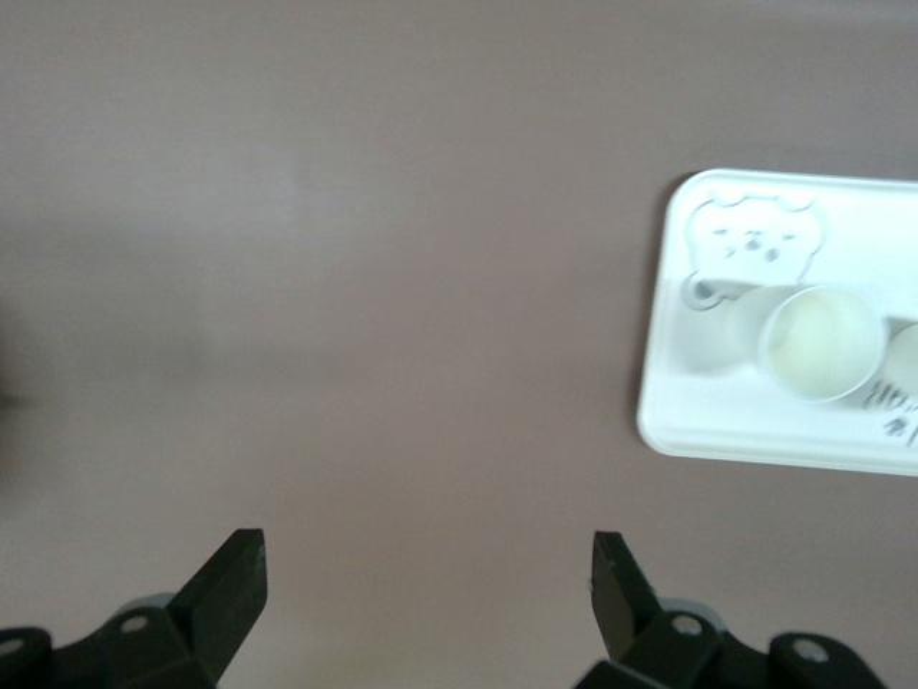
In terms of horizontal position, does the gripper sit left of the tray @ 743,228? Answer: yes
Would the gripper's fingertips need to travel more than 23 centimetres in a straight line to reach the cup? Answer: yes
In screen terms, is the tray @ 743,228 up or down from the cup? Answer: up
